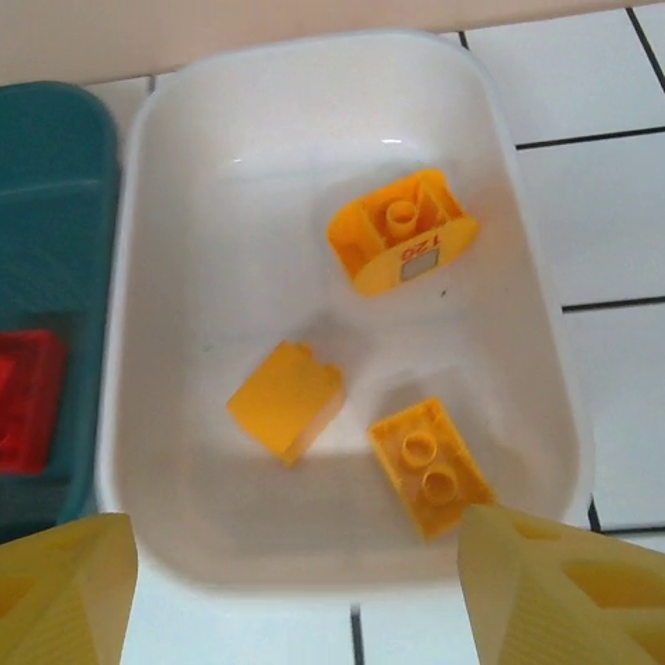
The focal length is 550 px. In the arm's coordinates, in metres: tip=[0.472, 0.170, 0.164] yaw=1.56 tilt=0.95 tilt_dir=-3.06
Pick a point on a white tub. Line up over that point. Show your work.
White tub: at (540, 345)
Spot straight below the gripper: (329, 577)
Offset right in the picture ≈ 0.079 m
Offset up in the picture ≈ 0.075 m
Picture right, in the arm's axes = (cos(yaw), sin(yaw)) = (cos(1.56), sin(1.56)) = (0.011, 1.000)
Picture up, in the arm's axes = (-sin(yaw), cos(yaw)) = (-1.000, 0.011)
Move = offset right * picture right + offset up * picture up = 0.079 * (0.011, 1.000) + 0.075 * (-1.000, 0.011) = (-0.074, 0.080) m
Goal = tip + move = (0.472, 0.170) + (-0.074, 0.080) = (0.398, 0.250) m
Distance to move = sqrt((-0.074)^2 + 0.080^2) = 0.109 m
Lined up already (within 0.02 m)? 0.109 >= 0.02, so no
